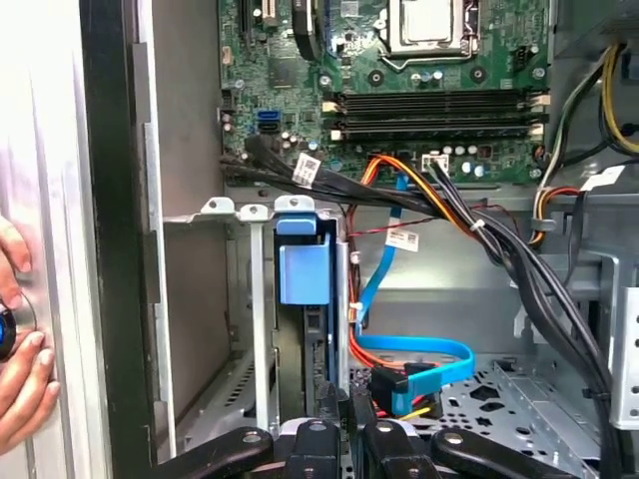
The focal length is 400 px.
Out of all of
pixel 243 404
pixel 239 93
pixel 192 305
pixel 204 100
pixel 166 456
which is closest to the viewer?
pixel 166 456

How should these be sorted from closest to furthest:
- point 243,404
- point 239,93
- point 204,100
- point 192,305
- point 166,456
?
1. point 166,456
2. point 243,404
3. point 192,305
4. point 204,100
5. point 239,93

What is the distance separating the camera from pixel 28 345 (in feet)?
1.154

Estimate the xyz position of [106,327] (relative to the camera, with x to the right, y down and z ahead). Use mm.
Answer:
(-90, 35, 166)

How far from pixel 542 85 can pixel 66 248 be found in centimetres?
41.4

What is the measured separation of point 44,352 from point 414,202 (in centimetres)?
35.2

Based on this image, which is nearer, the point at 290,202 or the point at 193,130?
the point at 290,202

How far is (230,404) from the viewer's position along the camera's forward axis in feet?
0.773

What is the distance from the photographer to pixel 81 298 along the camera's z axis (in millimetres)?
356

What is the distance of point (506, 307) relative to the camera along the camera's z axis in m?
0.325

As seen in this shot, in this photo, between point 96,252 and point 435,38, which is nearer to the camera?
point 96,252

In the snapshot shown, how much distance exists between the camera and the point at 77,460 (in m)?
0.370

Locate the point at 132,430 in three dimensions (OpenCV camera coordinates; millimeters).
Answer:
(-81, 81, 170)

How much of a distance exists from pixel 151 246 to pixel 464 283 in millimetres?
251

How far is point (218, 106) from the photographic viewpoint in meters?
0.301

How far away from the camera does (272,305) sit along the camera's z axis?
18.6 cm

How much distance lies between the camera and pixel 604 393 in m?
0.190

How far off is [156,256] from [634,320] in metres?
0.200

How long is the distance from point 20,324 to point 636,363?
451mm

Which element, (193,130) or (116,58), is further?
(193,130)

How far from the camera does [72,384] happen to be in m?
0.365

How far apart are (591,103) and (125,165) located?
0.318m

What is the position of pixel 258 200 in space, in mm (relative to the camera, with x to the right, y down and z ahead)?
(-49, -37, 324)
